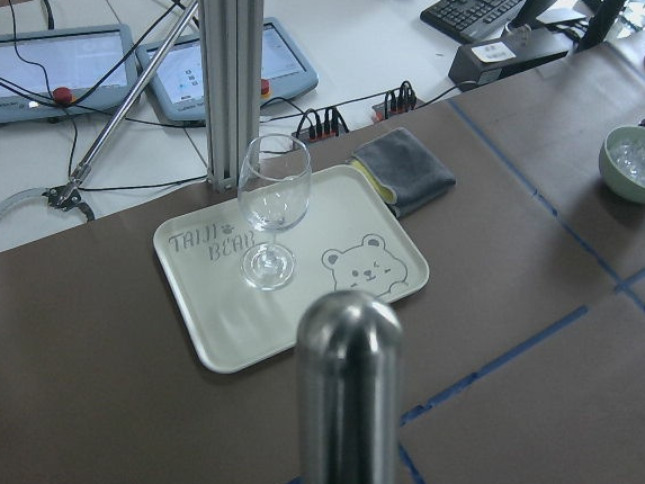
[INFO] viewer distance to the spot at pixel column 621, row 481: 56.4 cm.
[INFO] measured depth of the spot at pixel column 144, row 384: 55.7 cm.
[INFO] estimated depth of the spot at pixel column 61, row 257: 63.2 cm.
[INFO] the spot at pixel column 254, row 50 distance to camera: 56.6 cm.
